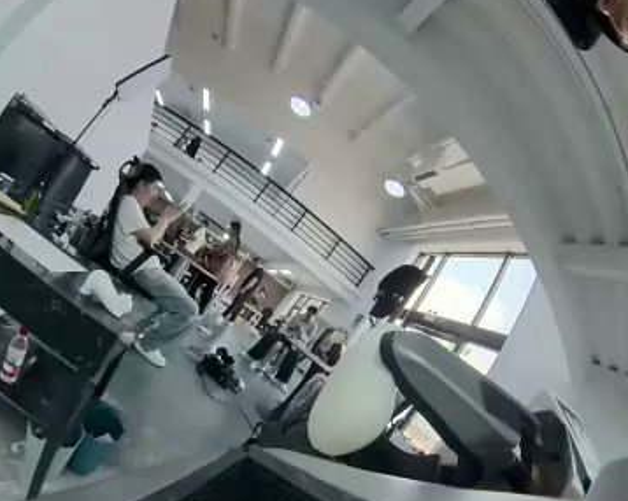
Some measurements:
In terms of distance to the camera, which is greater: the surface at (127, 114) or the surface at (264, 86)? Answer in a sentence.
That's the surface at (264, 86).

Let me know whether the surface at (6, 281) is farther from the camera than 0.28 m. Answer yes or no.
yes

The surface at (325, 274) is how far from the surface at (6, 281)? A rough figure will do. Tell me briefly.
Roughly 7.2 m.

